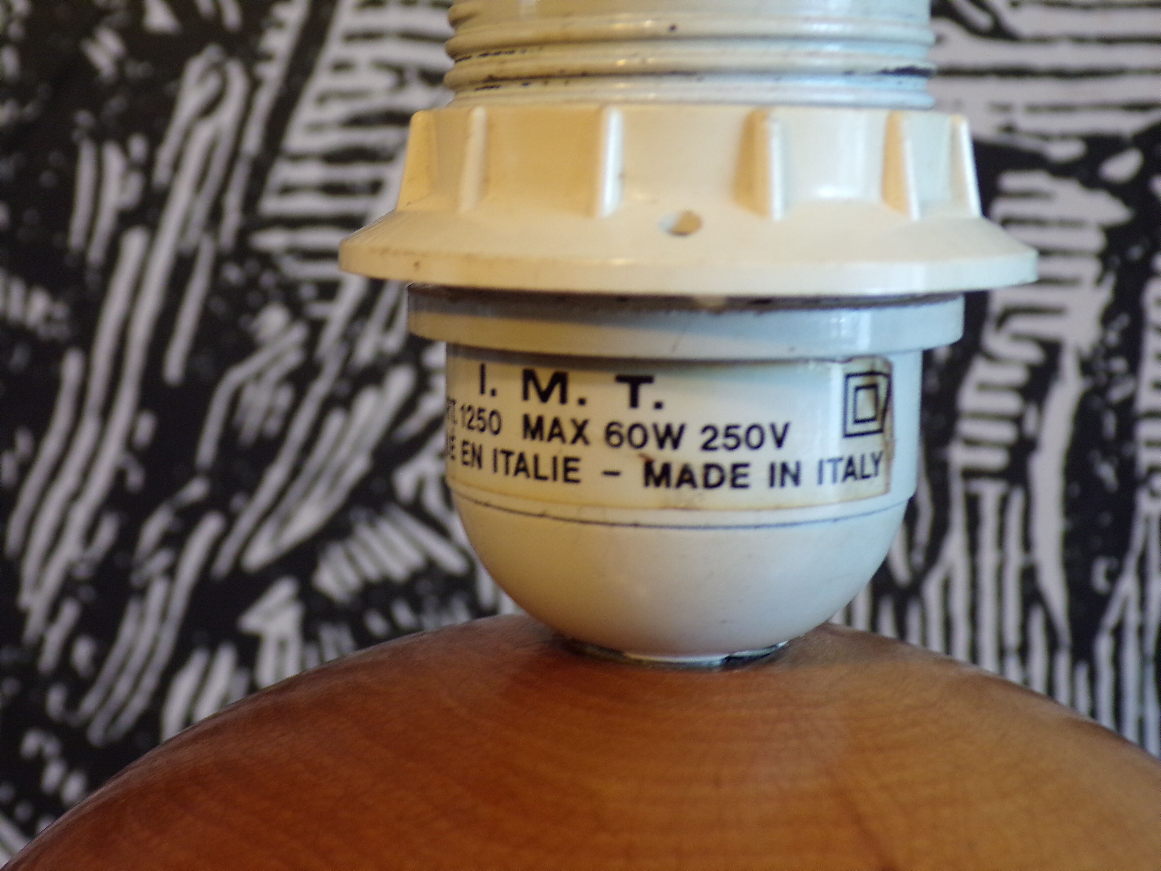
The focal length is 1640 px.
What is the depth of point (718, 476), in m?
0.12
